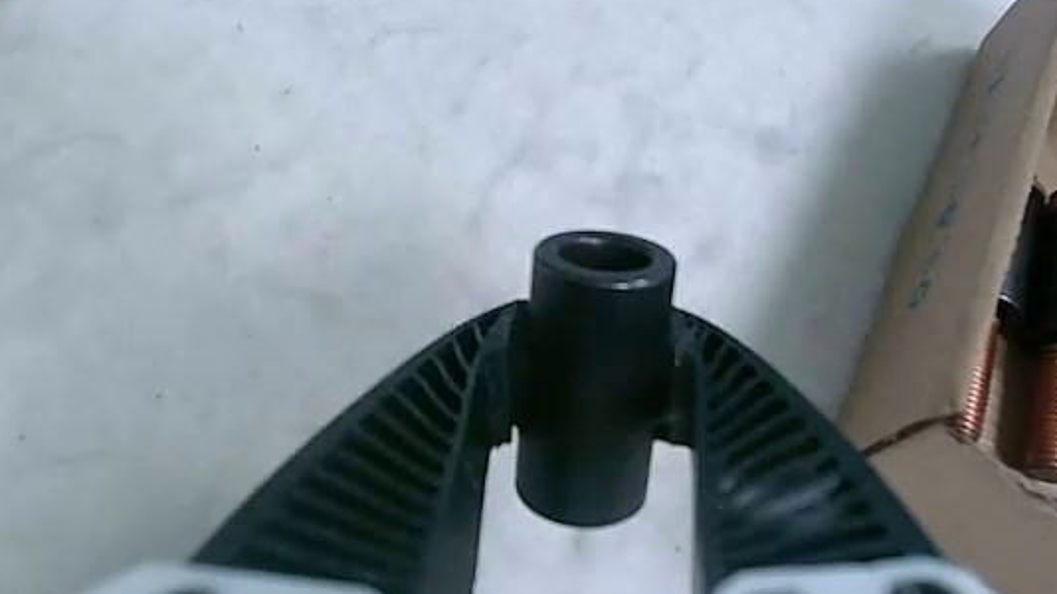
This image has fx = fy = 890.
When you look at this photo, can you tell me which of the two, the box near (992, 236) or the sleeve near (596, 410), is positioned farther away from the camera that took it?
box

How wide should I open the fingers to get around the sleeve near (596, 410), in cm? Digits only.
2.0

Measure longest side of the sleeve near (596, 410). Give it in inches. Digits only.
1.7

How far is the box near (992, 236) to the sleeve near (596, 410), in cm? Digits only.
9.5

